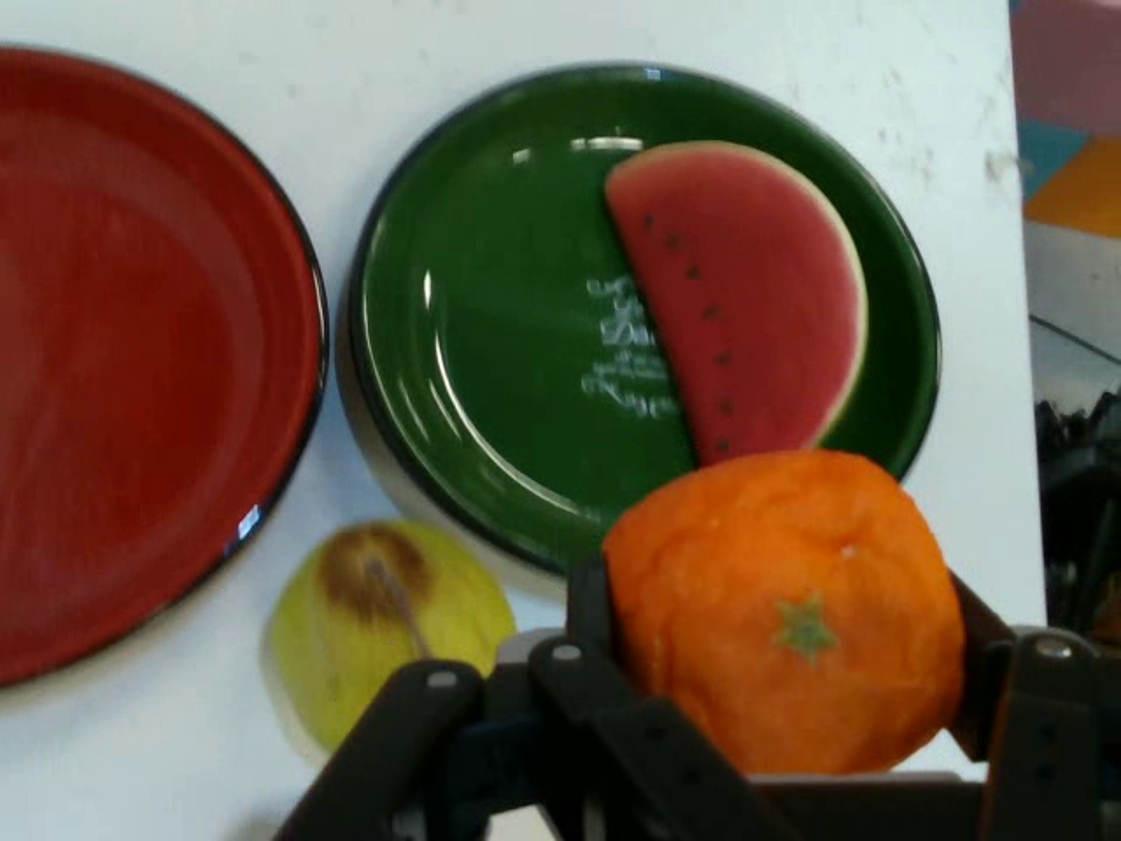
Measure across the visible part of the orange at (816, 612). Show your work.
Real size ≈ 4.9 cm
Edges: (622, 648), (951, 588)
Size in pixels = √((951 - 622)² + (648 - 588)²) = 334 px
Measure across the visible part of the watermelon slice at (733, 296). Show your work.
Real size ≈ 8.0 cm
Edges: (655, 324), (855, 253)
Size in pixels = √((855 - 655)² + (324 - 253)²) = 212 px
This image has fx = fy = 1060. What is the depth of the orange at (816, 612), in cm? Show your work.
Depth = focal length · real size / size in pixels = 1060 · 4.9 / 334 = 15.6 cm
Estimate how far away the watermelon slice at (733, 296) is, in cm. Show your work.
Depth = focal length · real size / size in pixels = 1060 · 8.0 / 212 = 40.0 cm
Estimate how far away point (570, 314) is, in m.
0.423
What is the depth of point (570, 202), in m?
0.440
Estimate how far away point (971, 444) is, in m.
0.428
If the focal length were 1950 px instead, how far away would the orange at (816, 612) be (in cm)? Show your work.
Depth = focal length · real size / size in pixels = 1950 · 4.9 / 334 = 28.6 cm
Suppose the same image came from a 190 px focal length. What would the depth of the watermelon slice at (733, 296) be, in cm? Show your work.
Depth = focal length · real size / size in pixels = 190 · 8.0 / 212 = 7.2 cm
